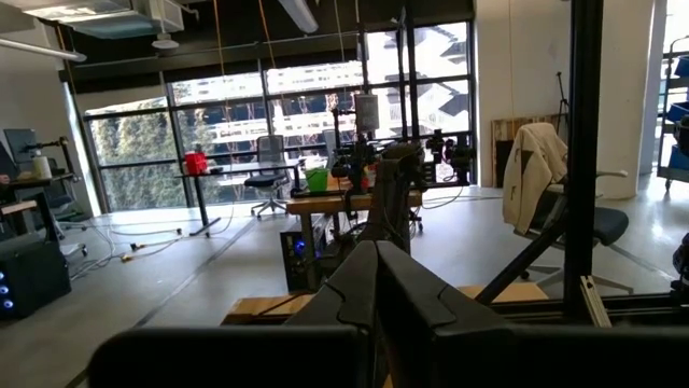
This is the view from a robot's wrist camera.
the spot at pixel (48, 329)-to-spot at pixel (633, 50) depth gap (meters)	0.93
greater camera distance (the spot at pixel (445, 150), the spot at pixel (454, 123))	spot at pixel (454, 123)
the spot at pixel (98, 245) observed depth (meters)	4.22
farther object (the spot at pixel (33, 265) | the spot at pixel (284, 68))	spot at pixel (284, 68)
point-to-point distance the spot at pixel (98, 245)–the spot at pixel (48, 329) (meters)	1.97
